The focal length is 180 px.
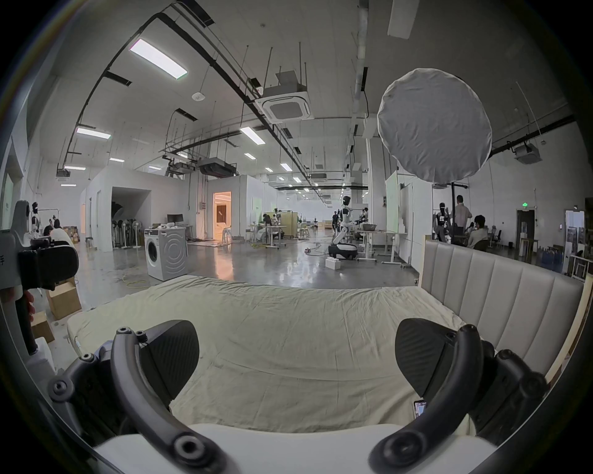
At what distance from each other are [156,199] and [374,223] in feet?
27.817

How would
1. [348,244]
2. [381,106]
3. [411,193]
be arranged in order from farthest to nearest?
[348,244]
[411,193]
[381,106]

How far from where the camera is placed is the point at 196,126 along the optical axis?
566.7cm

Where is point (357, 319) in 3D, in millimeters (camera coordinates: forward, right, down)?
(749, 293, 397)

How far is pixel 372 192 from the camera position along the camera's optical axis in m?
5.599

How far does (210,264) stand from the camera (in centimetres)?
368.8

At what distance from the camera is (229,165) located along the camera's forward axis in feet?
22.841

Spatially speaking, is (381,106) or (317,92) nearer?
(381,106)

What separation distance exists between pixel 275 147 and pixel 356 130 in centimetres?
356.0

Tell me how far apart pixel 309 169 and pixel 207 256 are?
6.195 metres

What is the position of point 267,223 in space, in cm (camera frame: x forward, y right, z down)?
(693.0, -114.6, -52.4)

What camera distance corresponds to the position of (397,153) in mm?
1082

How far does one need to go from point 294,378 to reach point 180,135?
9.060 m

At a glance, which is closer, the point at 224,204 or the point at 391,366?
the point at 391,366

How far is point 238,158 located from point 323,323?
28.084 ft

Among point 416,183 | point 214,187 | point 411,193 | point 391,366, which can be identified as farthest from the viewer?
point 214,187

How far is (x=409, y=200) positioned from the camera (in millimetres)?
3222

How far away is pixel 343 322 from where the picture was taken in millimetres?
734

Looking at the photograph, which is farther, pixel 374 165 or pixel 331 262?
pixel 374 165

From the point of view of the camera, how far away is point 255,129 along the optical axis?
176.29 inches

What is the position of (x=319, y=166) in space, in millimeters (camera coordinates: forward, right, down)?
(8061, 1131, -3454)

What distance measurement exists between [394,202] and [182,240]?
446.3 cm

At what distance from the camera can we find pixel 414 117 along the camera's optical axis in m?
0.785
